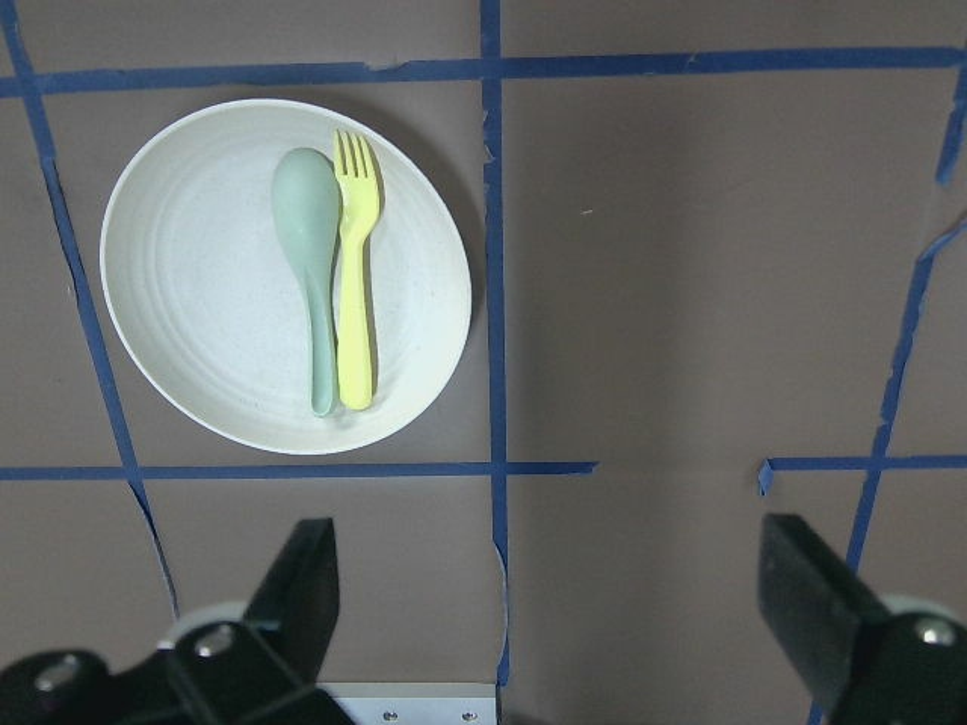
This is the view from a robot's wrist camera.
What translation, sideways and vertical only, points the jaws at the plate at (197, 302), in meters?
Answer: 0.188 metres to the left / 0.020 metres up
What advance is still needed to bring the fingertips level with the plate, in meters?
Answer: approximately 0.250 metres
